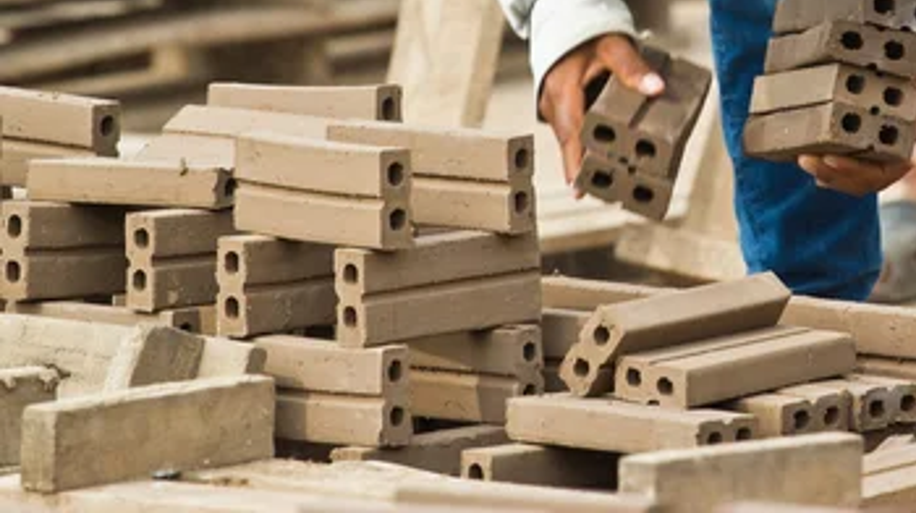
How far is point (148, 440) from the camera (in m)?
5.832
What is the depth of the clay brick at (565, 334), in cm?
657.8
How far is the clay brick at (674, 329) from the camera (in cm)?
607.6
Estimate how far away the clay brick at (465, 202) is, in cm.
643.4
